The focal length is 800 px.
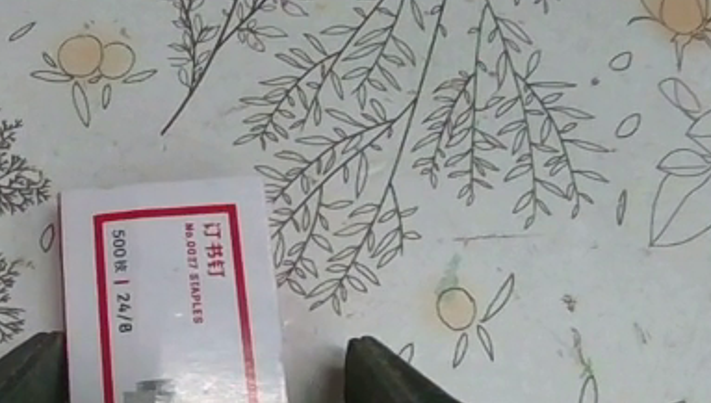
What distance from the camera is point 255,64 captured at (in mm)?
172

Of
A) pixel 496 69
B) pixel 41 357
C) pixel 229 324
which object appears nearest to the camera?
pixel 41 357

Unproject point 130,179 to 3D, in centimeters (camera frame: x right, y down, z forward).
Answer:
(-4.6, -0.5, 15.8)

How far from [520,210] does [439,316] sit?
1.14 inches

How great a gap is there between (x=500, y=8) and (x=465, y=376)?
0.083 meters

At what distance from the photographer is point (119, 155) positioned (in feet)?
0.523

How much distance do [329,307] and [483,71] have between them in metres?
0.063

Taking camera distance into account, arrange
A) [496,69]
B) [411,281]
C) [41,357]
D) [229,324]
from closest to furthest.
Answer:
[41,357], [229,324], [411,281], [496,69]

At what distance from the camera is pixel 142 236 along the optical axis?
0.473 feet

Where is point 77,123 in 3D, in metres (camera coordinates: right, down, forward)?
(-0.058, -0.016, 0.160)

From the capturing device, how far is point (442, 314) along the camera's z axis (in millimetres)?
161

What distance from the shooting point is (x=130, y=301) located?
140mm

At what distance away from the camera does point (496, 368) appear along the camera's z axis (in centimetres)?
16.0

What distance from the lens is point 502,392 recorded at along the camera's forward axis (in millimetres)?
158

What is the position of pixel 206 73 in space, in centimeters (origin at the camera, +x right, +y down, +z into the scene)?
(-3.2, -2.7, 16.9)

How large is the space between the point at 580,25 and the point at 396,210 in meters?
0.062

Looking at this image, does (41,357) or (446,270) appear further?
(446,270)

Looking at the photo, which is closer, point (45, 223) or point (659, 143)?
point (45, 223)

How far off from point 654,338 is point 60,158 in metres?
0.124

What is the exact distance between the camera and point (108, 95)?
163 millimetres

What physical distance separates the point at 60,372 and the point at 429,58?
0.102 metres

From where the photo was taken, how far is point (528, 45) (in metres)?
0.186
